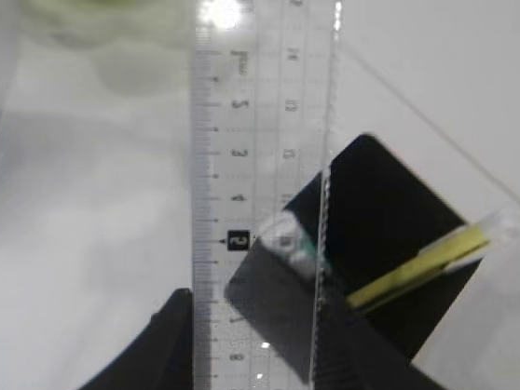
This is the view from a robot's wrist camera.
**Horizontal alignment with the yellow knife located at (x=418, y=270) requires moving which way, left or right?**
right

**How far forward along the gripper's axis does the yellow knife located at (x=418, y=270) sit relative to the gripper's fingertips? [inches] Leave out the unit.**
2.9

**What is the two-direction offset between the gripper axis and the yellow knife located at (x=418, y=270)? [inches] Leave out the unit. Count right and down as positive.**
3.0, 1.5

